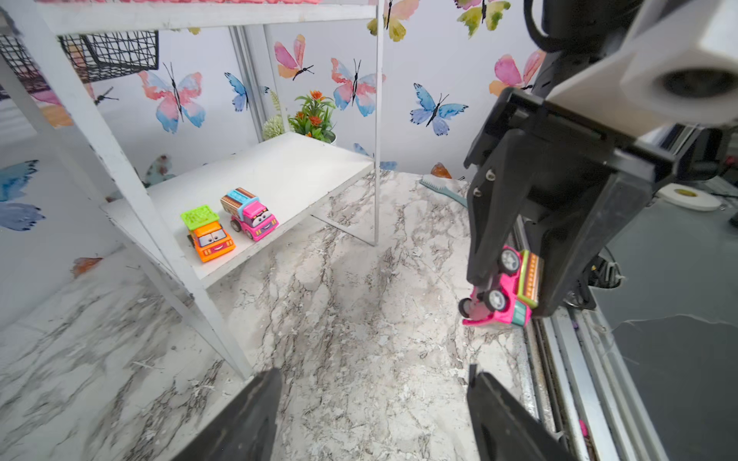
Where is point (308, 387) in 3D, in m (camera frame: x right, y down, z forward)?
(-0.078, 0.174, 0.315)

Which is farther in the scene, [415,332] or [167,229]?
[415,332]

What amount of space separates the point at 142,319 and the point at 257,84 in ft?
1.993

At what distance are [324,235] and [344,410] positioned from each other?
0.299 meters

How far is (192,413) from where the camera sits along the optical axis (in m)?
0.292

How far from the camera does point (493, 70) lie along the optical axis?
0.592m

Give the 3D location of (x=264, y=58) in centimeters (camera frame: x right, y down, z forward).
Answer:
(-28.2, -43.0, 67.2)

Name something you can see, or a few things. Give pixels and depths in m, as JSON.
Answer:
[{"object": "orange truck", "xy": [208, 239], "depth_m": 0.230}, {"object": "pink truck", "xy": [249, 213], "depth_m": 0.247}]

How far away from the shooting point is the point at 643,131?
0.121 m

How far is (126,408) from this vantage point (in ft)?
0.963

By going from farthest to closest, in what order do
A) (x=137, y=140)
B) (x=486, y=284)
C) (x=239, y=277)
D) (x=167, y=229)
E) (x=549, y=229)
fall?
1. (x=137, y=140)
2. (x=239, y=277)
3. (x=167, y=229)
4. (x=549, y=229)
5. (x=486, y=284)

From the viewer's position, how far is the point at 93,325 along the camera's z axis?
1.206 ft

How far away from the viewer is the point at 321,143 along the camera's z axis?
0.444 meters

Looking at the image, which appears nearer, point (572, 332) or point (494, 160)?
point (494, 160)

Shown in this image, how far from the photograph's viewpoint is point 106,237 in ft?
1.509

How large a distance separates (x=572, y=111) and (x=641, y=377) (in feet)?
1.265

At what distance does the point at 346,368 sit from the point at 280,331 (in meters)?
0.109

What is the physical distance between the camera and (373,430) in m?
0.284
